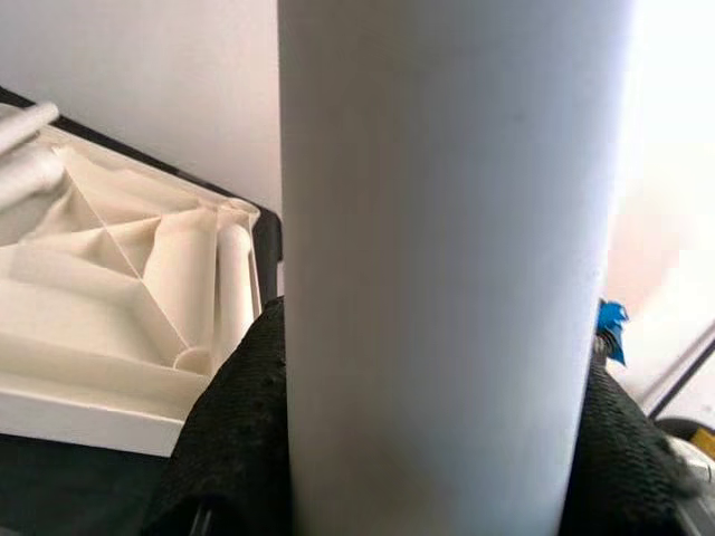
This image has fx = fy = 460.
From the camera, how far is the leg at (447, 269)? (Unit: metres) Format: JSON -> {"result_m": 0.052}
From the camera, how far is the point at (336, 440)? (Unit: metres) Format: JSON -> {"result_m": 0.056}
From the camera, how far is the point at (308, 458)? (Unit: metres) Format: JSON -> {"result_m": 0.058}
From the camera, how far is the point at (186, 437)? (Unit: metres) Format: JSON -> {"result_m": 0.060}
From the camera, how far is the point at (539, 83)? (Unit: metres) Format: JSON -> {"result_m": 0.048}
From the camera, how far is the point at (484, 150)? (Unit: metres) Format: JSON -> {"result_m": 0.049}
